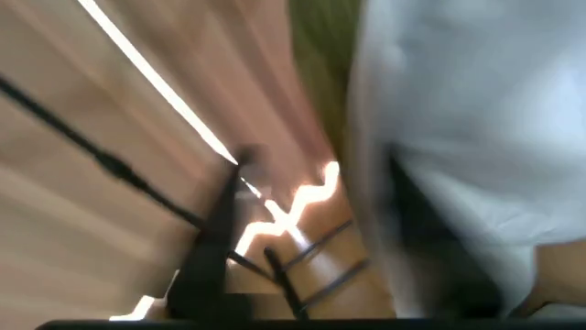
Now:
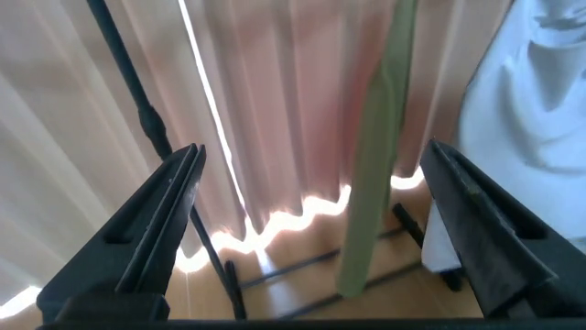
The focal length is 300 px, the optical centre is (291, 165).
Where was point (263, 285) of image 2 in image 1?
[304, 262]
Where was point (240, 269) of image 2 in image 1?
[278, 253]
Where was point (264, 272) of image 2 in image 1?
[301, 248]
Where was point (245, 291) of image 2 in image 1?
[289, 271]
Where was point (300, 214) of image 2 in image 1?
[321, 184]
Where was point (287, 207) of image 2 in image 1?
[305, 182]
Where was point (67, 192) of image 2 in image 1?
[97, 233]
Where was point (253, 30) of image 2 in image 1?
[193, 27]
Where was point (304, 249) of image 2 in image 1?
[332, 217]
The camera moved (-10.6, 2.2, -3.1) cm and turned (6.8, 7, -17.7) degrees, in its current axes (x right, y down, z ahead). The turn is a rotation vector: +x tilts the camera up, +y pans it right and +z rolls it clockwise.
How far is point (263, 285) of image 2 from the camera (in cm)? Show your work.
In image 1: (304, 262)
Lens distortion: small
Without the rotation = (304, 262) rotated by (-6.8, -7, 17.7) degrees = (230, 297)
Shift in x = 230 - 263 = -33 px
Pixels from centre = 230 - 291 = -61 px
Depth = (focal length * move right - pixels from centre * move ahead) / shift = (300 * (-10.6) - (-61) * (-3.1)) / (-33) = (-3180 - 189.1) / (-33) = -3369.1 / (-33) = 102.1 cm
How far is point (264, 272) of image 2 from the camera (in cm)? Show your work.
In image 1: (301, 248)
Lens distortion: small
Without the rotation = (301, 248) rotated by (-6.8, -7, 17.7) degrees = (232, 281)
Shift in x = 232 - 264 = -32 px
Pixels from centre = 232 - 291 = -59 px
Depth = (focal length * move right - pixels from centre * move ahead) / shift = (300 * (-10.6) - (-59) * (-3.1)) / (-32) = (-3180 - 182.9) / (-32) = -3362.9 / (-32) = 105.1 cm
